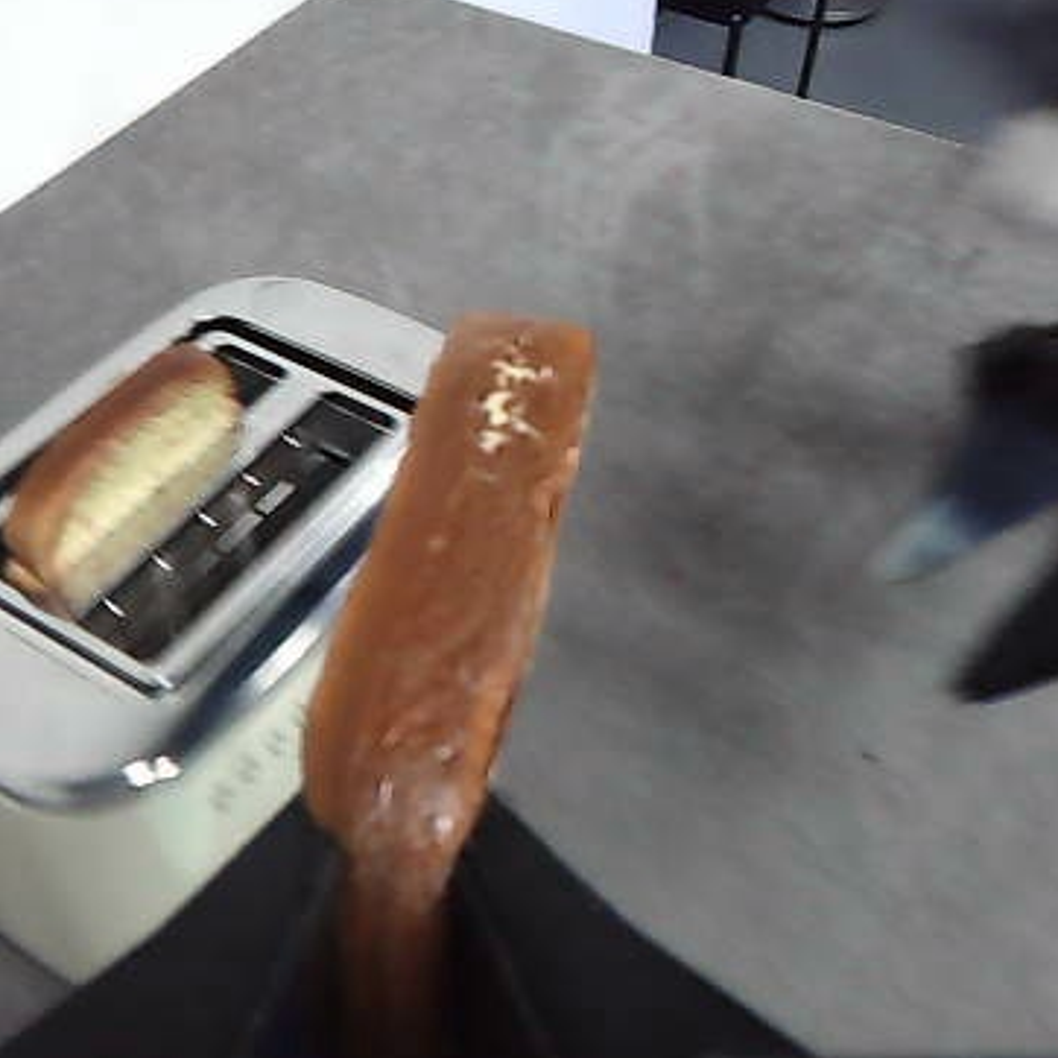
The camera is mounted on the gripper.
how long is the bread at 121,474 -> I'd say 10.4 centimetres.
